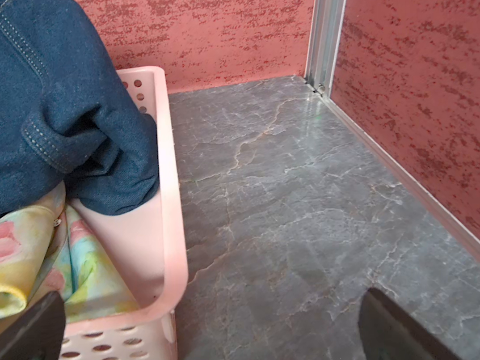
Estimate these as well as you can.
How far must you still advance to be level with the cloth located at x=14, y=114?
0.186 m
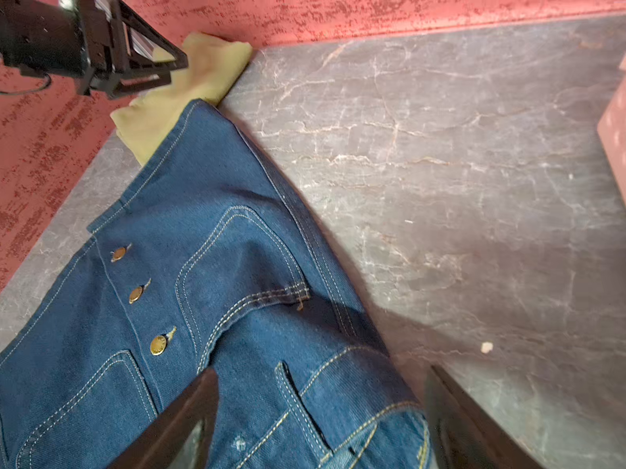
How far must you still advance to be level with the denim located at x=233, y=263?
0.167 m
